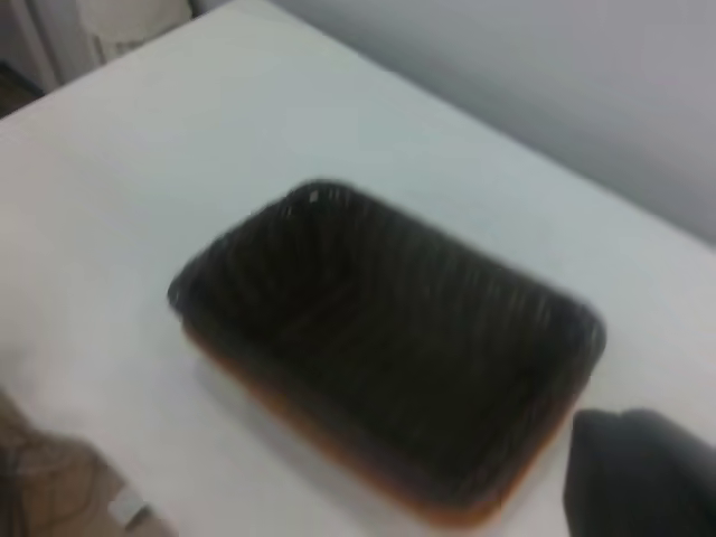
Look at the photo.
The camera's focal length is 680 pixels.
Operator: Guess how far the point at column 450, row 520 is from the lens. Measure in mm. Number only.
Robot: 455
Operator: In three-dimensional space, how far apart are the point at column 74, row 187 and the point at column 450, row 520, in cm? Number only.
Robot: 56.2
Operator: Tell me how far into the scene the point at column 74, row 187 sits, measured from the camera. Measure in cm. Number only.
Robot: 77.6
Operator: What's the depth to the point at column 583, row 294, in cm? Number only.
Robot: 67.9
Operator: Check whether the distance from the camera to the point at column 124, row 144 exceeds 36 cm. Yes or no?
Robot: Yes
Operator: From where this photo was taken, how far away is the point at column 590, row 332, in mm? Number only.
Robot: 520
